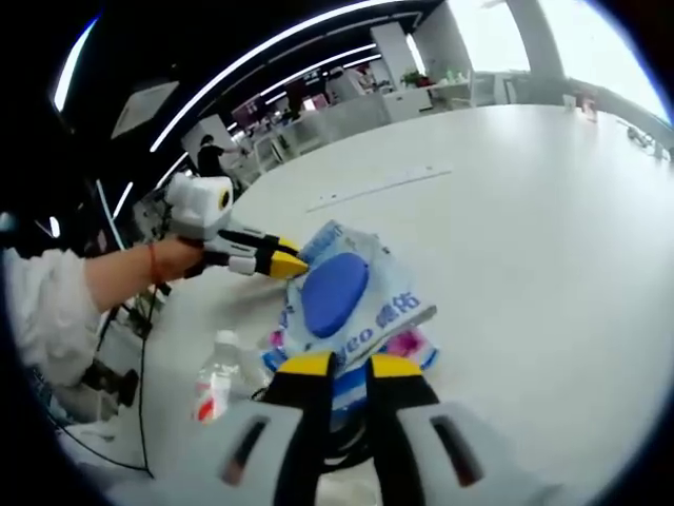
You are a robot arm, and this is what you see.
As for the plastic bottle at (216, 382) and the long white strip at (379, 186), the farther away is the long white strip.
As for the pink-printed packet at (411, 343) and the point at (459, 130), the farther away is the point at (459, 130).
As for the point at (213, 317) and the point at (231, 142), the farther away is the point at (231, 142).
As for the point at (276, 163) and the point at (370, 183), the farther away is the point at (276, 163).
As for the point at (335, 297) and the point at (369, 73), the farther away is the point at (369, 73).
The 3D distance between the plastic bottle at (216, 382) and the long white strip at (379, 186) comes to 39.2 centimeters.
The Euclidean distance from the pink-printed packet at (411, 343) to the point at (369, 73) measures 588.4 centimeters.
Going straight from the point at (213, 317) to the point at (370, 183) covers 37.9 centimeters.
